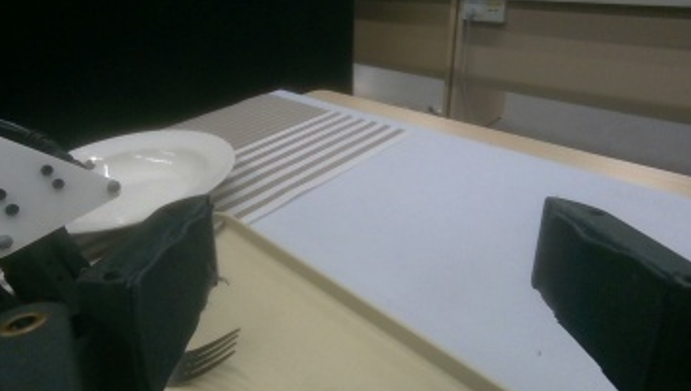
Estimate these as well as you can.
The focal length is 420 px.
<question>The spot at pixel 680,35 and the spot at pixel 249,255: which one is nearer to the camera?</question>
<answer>The spot at pixel 249,255</answer>
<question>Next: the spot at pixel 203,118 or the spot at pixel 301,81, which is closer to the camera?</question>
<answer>The spot at pixel 203,118</answer>
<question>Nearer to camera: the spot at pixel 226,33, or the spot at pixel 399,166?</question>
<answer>The spot at pixel 399,166</answer>
